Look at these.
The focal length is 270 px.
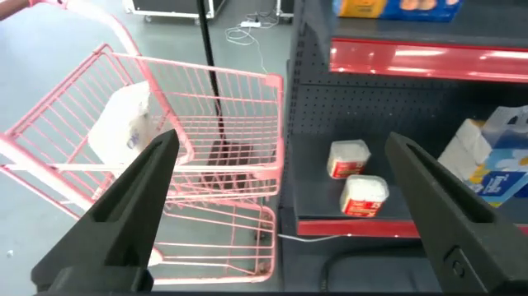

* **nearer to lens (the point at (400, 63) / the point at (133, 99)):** The point at (400, 63).
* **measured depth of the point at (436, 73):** 34cm.
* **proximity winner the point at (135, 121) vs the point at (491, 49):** The point at (491, 49).
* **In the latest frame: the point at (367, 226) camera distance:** 65cm.
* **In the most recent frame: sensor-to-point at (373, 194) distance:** 60cm.
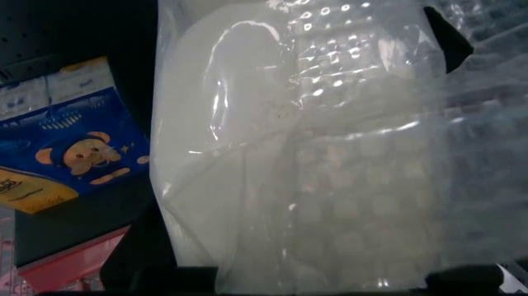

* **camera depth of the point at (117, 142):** 29cm.
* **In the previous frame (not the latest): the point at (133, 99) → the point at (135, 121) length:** 6cm.
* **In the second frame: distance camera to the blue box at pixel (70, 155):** 27cm.
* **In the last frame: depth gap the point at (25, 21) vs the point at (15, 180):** 12cm.
